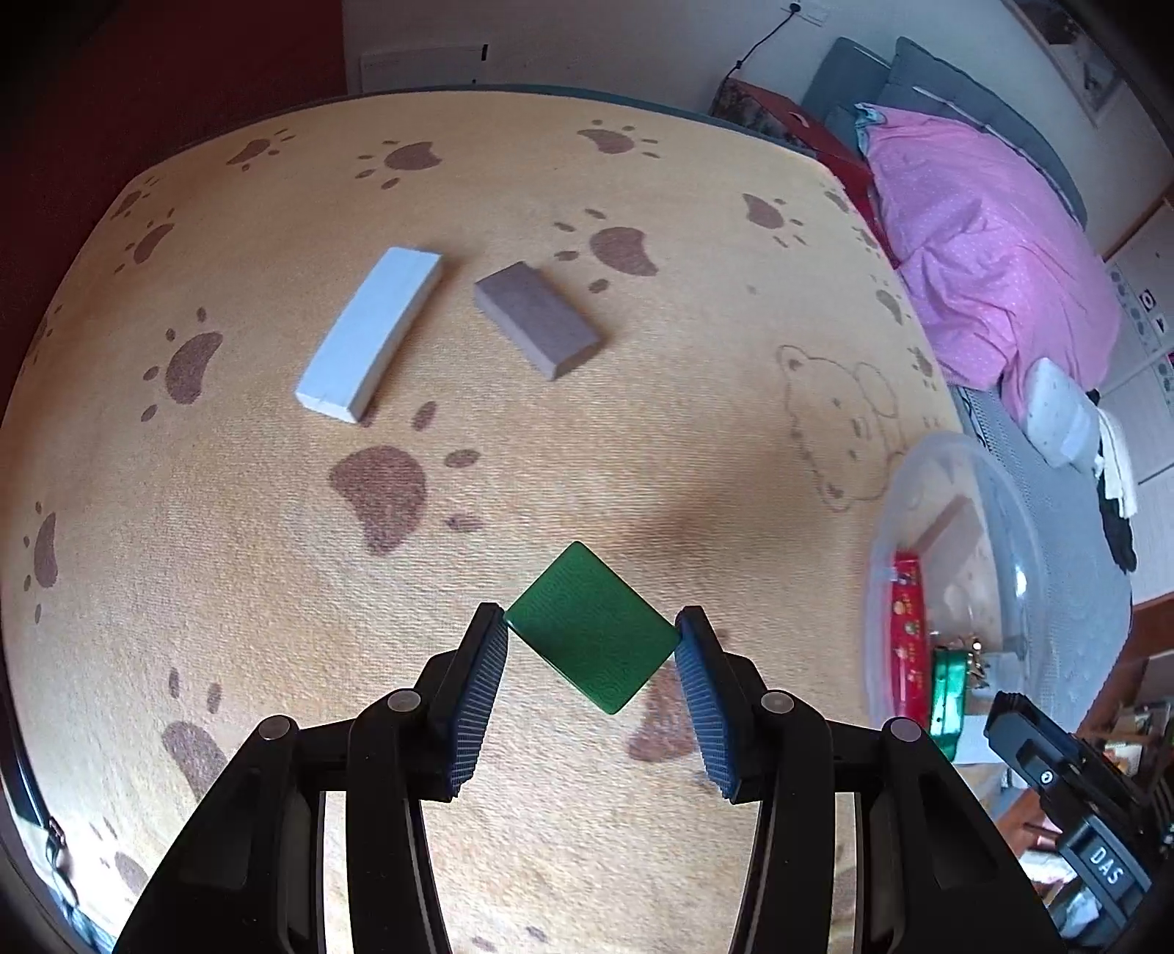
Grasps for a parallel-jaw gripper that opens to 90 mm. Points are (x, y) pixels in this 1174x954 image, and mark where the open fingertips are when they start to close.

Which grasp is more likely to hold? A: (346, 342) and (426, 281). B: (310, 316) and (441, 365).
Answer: B

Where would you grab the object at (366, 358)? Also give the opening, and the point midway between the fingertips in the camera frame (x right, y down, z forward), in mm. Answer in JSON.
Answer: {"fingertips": [[329, 321], [423, 346]], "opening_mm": 53, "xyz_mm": [-98, -76, 181]}

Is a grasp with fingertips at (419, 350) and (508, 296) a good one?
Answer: No

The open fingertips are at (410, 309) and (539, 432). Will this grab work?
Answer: No

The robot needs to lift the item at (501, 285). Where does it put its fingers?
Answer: [[489, 349], [575, 300]]

